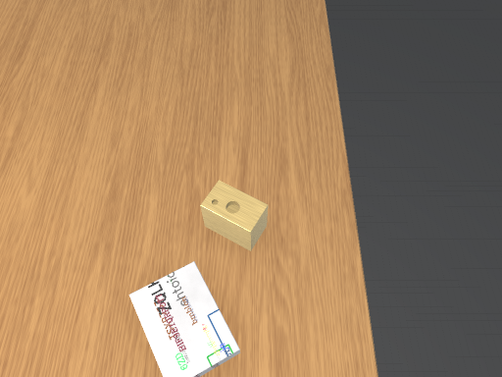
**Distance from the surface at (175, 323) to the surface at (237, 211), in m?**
0.159 m

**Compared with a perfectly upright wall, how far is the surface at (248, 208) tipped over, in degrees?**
90 deg

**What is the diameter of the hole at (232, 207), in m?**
0.018 m

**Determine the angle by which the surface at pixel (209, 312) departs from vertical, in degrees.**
90 deg

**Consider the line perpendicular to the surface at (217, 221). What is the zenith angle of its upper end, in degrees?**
90 deg

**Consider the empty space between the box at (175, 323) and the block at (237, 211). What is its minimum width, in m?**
0.057 m

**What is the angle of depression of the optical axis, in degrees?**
59 deg

